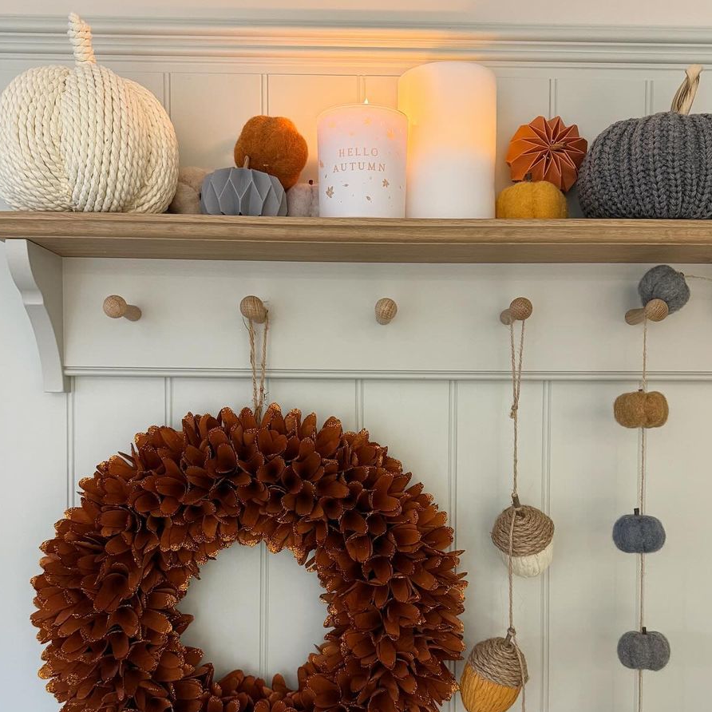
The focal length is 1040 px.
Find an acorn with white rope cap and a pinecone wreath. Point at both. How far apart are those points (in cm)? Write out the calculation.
Acorn with white rope cap: pixel (522, 519), depth ~ 95.1 cm
Pinecone wreath: pixel (239, 708), depth ~ 95.4 cm
Gap in the image plane ~ 31.2 cm
Depth gap = 95.4 - 95.1 = 0.3 cm
Total distance = sqrt(gap in the image plane**2 + depth gap**2) = sqrt(31.2**2 + 0.3**2) = 31.2 cm
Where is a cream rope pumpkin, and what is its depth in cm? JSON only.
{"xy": [81, 139], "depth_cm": 85.1}
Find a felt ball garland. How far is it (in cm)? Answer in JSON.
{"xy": [642, 542], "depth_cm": 94.8}
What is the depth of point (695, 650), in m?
1.02
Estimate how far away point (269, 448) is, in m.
0.94
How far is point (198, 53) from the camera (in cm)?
97.5
